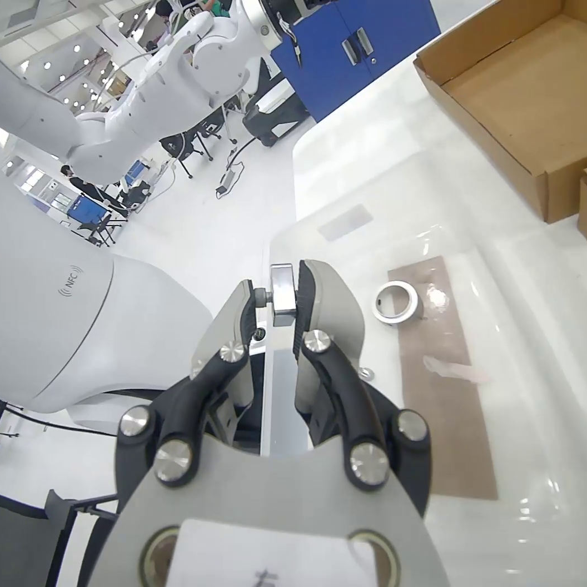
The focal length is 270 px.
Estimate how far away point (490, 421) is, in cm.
20.1
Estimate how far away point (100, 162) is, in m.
0.48
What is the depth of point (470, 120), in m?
0.28
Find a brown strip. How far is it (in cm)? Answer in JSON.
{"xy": [463, 471], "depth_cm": 19.6}
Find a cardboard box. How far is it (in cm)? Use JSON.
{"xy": [525, 74], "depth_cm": 31.7}
